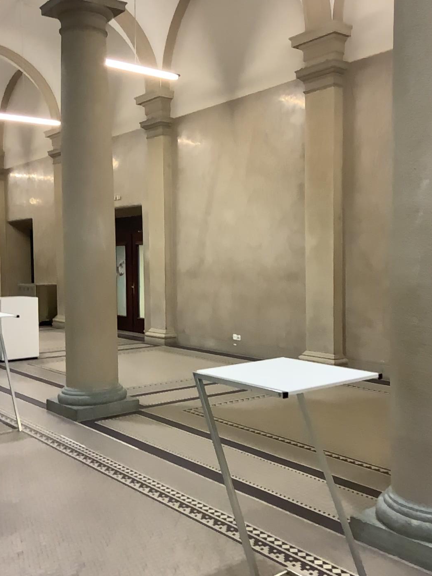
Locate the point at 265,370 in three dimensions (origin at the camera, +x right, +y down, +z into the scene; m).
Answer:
(0.22, 0.37, 2.96)

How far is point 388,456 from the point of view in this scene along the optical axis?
3.73 metres

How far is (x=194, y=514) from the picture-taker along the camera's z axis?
4.09 metres

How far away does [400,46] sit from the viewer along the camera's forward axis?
3.48 meters

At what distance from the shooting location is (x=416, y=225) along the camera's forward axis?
3.42m

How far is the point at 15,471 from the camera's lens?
489cm

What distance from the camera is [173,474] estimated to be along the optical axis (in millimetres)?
4807

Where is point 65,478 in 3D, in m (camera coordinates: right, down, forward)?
(-1.08, 1.37, 4.77)

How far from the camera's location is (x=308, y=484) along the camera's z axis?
4.58 metres

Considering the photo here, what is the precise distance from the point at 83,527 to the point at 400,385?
2036 mm

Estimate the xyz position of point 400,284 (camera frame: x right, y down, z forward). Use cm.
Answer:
(101, -2, 355)

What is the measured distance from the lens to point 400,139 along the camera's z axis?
3.51 meters

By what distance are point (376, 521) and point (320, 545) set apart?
337 mm

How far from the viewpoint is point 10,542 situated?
3.74 m
